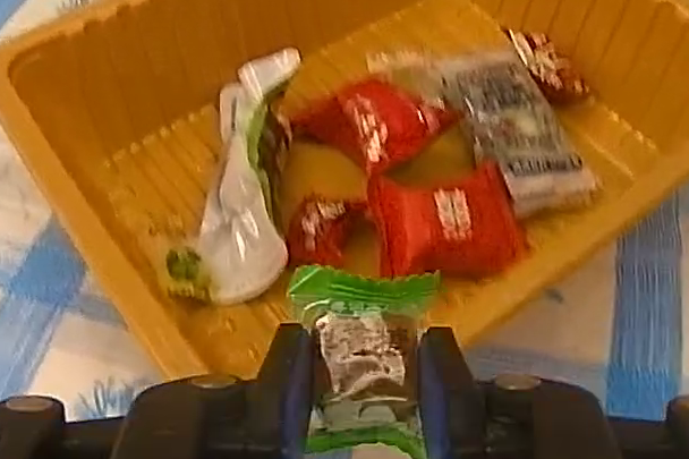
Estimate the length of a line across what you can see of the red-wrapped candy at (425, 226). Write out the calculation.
True size: about 5.5 cm
Endpoints: (378, 232), (515, 216)
Size in the image = sqrt((515 - 378)^2 + (232 - 216)^2) = 138 px
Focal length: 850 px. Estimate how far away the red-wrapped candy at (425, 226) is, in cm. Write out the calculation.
Depth = focal length * true size / size in the image = 850 * 5.5 / 138 = 33.9 cm
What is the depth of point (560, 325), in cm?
31.9
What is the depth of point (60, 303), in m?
0.315
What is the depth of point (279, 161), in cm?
34.4
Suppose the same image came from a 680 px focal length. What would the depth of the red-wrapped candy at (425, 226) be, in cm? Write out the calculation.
Depth = focal length * true size / size in the image = 680 * 5.5 / 138 = 27.1 cm
